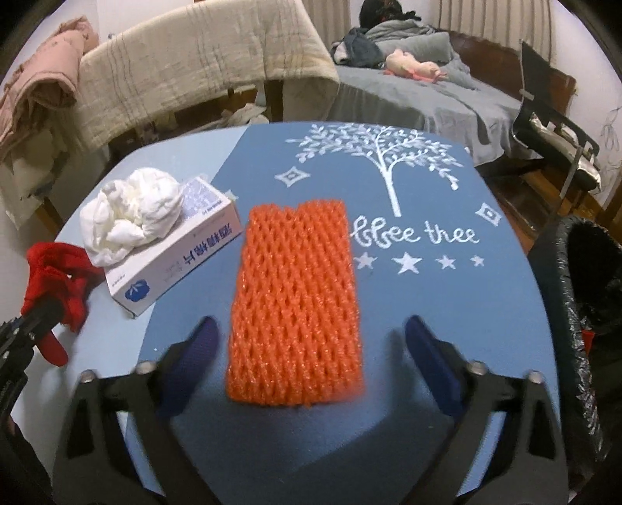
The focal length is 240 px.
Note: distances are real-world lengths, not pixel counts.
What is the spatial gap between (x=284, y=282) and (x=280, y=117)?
630 millimetres

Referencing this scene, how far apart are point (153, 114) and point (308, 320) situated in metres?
0.61

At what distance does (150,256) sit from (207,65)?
1.742 feet

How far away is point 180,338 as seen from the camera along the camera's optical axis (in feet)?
0.40

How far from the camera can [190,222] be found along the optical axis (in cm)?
13.7

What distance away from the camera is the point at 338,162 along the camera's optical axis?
227mm

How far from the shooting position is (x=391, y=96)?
0.65 m

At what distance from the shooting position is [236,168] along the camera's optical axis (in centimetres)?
23.1

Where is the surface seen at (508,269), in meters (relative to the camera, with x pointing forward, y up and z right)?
(0.138, -0.012, 0.152)

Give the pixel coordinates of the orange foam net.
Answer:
(297, 299)

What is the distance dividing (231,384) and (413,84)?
3.413ft

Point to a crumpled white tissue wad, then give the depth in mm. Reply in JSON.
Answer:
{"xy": [132, 214], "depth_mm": 115}

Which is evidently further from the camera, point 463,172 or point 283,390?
point 463,172

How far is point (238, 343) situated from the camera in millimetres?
110

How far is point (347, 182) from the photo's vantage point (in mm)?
206

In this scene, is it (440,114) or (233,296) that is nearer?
(233,296)

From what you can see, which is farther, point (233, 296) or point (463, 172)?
point (463, 172)

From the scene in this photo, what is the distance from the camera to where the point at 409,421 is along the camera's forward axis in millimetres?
90

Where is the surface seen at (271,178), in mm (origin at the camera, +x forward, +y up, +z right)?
(215, 72, -39)

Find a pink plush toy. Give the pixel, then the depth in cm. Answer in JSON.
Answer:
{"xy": [412, 64], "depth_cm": 77.1}
